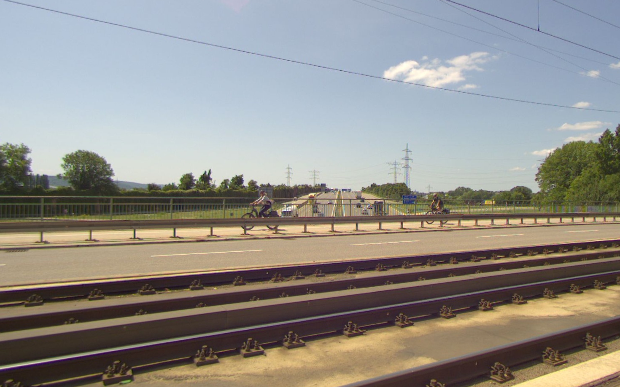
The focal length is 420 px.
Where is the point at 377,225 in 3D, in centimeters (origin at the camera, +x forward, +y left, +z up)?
(1974, -325, -146)

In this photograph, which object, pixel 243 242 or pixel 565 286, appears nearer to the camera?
pixel 565 286

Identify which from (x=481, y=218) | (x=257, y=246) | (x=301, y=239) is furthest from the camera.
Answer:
(x=481, y=218)

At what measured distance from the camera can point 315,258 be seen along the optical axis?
29.3ft

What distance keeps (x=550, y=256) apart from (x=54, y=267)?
34.4 feet

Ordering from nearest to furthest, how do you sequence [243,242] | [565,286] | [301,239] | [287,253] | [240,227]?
1. [565,286]
2. [287,253]
3. [243,242]
4. [301,239]
5. [240,227]

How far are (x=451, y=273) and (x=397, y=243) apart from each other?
644 cm

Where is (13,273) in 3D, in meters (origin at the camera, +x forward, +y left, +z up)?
(8.14, 5.59, -1.45)

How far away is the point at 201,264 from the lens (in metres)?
9.14

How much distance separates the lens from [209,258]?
9.90 m

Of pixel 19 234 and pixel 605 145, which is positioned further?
pixel 605 145

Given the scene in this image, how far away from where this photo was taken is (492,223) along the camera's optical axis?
2207 centimetres

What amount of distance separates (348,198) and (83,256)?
14.8 meters

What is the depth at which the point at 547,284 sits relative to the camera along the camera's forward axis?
6273 mm

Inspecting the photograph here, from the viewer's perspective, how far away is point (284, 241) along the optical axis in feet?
45.2

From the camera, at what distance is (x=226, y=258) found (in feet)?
32.3

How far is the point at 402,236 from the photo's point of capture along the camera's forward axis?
1536 centimetres

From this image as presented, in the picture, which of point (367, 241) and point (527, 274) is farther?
point (367, 241)

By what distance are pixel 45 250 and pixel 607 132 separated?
2291 inches

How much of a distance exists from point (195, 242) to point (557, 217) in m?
23.8

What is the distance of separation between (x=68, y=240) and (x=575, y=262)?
1392 cm

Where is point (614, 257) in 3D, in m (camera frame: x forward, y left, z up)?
(8.39, -6.36, -1.30)

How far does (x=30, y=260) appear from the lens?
32.1 feet
